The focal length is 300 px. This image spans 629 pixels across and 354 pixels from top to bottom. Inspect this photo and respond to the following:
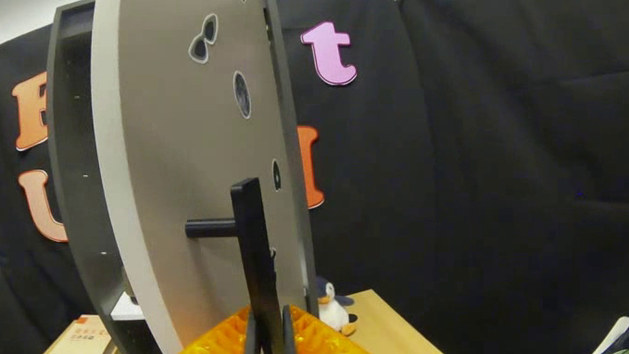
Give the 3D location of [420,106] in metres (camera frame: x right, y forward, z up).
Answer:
(0.395, 1.048, 0.296)

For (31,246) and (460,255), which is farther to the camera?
(460,255)

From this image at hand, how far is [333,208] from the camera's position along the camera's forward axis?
98.3 centimetres

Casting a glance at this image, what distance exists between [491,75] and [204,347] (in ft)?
3.473

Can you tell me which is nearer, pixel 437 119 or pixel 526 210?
pixel 526 210

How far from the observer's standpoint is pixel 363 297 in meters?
0.920

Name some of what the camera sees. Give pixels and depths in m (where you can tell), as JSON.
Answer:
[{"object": "little penguin toy", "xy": [332, 308], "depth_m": 0.733}, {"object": "shoe cabinet door", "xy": [169, 143]}]

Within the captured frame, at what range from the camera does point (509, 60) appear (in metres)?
0.741

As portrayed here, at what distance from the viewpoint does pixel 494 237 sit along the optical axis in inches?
35.47

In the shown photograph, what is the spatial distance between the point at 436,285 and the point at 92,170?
1.268 m

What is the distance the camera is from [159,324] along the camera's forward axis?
0.103 m

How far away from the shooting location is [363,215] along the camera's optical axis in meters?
1.016

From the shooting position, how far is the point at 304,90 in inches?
36.71

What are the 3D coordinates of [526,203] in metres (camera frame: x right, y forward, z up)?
(0.678, 0.787, -0.088)

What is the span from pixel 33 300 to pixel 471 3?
201.9 centimetres

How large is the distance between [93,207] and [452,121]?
1.094 metres

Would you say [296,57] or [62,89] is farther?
[296,57]

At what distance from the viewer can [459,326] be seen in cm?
100.8
